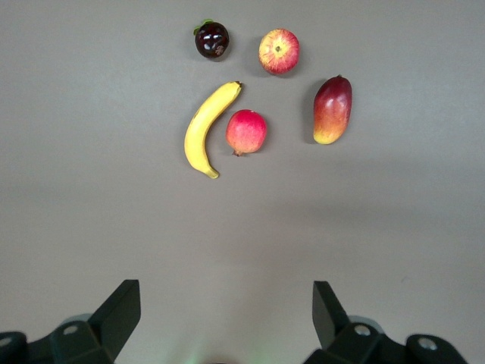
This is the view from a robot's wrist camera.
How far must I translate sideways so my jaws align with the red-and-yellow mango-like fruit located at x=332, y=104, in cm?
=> Just about 16.2 cm right.
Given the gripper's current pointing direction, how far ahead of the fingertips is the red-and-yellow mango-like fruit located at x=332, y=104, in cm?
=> 36.5 cm.
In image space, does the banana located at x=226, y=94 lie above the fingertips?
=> Yes.
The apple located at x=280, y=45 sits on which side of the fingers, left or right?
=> That's right.
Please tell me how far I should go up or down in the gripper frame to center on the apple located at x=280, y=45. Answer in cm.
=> The up/down offset of the apple located at x=280, y=45 from the tool axis, in the gripper frame, is 26.5 cm up.
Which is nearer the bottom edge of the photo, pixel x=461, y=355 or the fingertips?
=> Pixel x=461, y=355 is nearer the bottom of the photo than the fingertips.
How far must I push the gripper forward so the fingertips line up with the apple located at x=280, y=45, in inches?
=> 13.5 in ahead.
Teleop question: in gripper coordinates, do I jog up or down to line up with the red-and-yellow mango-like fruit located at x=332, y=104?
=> Shift up.
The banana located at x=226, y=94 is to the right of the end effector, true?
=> No.
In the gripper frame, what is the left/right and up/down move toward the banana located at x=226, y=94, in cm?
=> Move the gripper 2.5 cm left and 19.5 cm up.
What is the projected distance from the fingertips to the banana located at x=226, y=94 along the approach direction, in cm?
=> Around 39.3 cm forward.
